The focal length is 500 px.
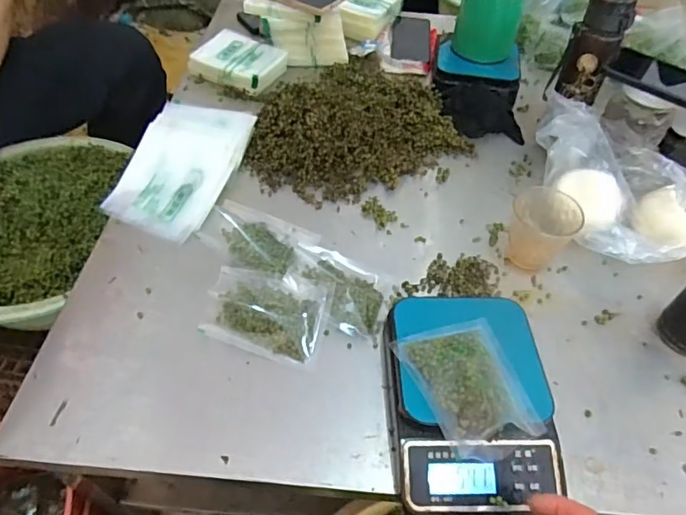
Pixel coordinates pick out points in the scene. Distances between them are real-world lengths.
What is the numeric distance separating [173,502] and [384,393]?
34.8 centimetres

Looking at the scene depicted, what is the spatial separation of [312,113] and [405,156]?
0.154 m

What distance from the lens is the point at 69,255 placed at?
70.9 centimetres

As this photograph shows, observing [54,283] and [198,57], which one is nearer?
[54,283]

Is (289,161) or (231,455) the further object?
(289,161)

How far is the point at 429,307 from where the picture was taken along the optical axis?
1.784ft

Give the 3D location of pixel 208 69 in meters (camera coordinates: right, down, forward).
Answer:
(-0.239, -0.332, 0.886)

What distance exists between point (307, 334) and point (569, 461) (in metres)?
0.297

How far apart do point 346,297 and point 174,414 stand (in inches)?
8.78

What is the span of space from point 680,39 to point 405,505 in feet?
3.098

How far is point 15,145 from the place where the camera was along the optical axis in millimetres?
869

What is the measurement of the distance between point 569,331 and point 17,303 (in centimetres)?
72.3

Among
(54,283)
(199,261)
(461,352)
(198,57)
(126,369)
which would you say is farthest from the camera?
(198,57)

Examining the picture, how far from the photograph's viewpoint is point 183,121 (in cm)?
74.8

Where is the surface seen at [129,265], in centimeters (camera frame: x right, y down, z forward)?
(-26.5, 1.0, 62.1)

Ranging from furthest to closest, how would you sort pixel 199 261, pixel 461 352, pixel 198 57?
1. pixel 198 57
2. pixel 199 261
3. pixel 461 352

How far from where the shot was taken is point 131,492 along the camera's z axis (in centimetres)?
67.2

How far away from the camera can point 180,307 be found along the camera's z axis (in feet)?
1.911

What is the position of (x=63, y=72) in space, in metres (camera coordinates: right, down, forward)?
(-0.515, -0.341, 0.923)

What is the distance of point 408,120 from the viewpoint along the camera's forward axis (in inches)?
31.53

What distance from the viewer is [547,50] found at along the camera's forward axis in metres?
0.972

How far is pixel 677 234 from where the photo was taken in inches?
25.23

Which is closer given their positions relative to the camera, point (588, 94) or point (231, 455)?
point (231, 455)
